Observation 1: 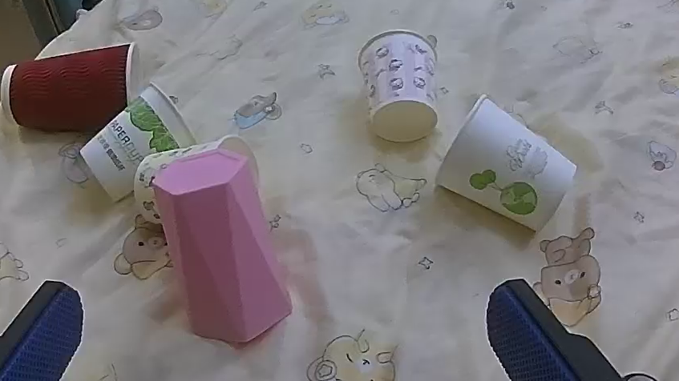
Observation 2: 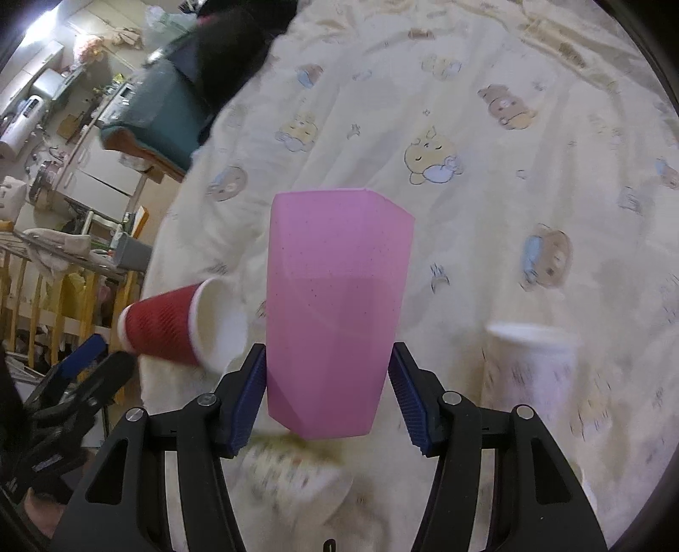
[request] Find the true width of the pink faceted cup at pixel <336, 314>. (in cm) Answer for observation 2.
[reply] ~5.2 cm
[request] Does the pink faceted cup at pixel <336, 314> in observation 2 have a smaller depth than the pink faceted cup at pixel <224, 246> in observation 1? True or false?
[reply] true
